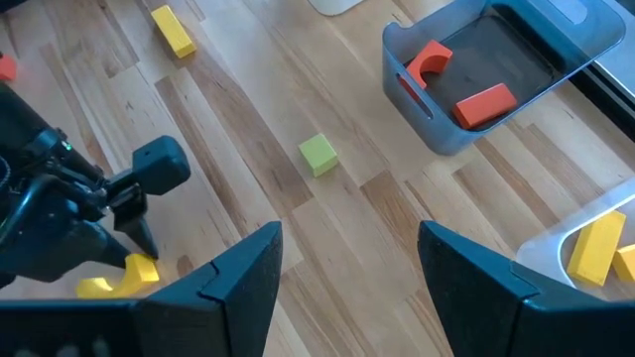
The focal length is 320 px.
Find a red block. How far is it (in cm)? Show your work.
Pixel: (490, 103)
Opposite edges: (458, 118), (512, 93)
Apparent span = sqrt((512 - 458)^2 + (118 - 93)^2) = 60 px
Actual span ≈ 6.7 cm
Distance = focal length * actual span / apparent span = 320 * 6.7 / 60 = 35.7 cm
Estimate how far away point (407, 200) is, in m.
0.346
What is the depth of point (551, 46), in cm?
35.9
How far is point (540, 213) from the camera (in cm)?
33.7
